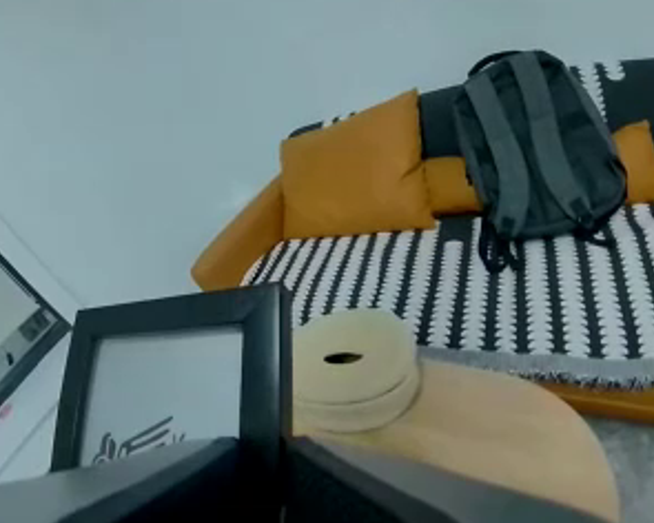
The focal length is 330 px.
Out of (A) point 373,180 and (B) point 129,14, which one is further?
(B) point 129,14

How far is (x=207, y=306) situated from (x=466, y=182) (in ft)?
2.964

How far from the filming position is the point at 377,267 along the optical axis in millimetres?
887

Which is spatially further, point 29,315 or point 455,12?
point 29,315

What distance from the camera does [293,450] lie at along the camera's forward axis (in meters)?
0.096

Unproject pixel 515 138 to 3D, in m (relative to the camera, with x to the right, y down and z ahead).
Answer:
(0.456, -0.291, 0.754)

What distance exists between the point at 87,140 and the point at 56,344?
1.075m

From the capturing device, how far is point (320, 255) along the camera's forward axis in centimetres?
104.6

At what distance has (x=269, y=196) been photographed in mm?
1207

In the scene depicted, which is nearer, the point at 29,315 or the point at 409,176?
the point at 409,176

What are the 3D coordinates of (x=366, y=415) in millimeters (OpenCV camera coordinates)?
(62, 218, 454)

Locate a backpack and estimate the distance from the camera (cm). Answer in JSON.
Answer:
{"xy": [537, 158], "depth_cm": 71.7}

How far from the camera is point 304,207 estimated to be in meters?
1.138

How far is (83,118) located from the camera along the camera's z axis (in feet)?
3.977

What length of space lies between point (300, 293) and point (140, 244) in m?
1.003

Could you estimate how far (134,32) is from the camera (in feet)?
4.025

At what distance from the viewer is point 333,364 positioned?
1.648 ft

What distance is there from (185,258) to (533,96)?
1609 mm
